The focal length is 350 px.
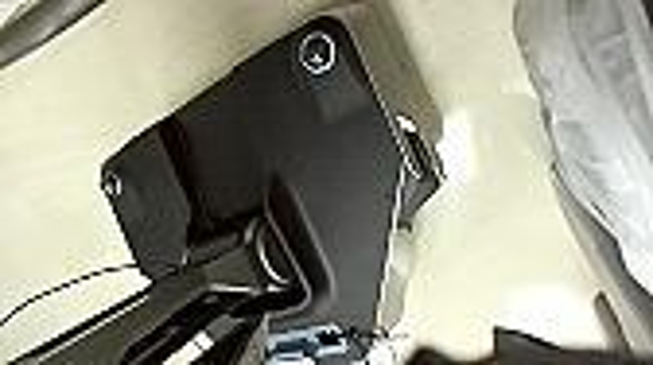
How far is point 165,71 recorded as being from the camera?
936mm

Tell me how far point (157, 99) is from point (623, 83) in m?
1.01

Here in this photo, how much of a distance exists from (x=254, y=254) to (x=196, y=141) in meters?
0.28

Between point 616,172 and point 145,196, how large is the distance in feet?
2.36

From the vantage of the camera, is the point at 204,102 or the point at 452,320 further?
the point at 452,320

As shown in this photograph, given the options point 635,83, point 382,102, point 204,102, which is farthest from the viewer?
point 204,102

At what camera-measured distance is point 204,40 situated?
877 millimetres

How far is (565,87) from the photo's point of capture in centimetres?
28.8

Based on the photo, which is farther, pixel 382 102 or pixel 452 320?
pixel 452 320

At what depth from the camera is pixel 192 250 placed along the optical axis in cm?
56.1

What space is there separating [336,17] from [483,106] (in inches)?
15.05

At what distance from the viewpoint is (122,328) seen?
1.348ft

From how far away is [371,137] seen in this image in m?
0.51

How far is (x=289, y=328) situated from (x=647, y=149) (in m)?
0.55

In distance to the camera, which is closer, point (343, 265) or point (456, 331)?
point (343, 265)

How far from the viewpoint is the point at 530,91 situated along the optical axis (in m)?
0.68

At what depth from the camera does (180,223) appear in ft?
2.20

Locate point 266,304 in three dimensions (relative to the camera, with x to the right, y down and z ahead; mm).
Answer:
(-104, 214, 613)

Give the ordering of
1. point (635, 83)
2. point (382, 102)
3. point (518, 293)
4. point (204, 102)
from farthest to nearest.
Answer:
1. point (518, 293)
2. point (204, 102)
3. point (382, 102)
4. point (635, 83)

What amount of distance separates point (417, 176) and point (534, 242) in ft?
1.44

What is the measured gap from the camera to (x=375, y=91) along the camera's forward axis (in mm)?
494

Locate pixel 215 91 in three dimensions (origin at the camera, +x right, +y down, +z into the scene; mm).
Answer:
(-200, -167, 640)

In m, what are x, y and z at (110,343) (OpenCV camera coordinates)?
(-0.242, 0.182, 0.395)
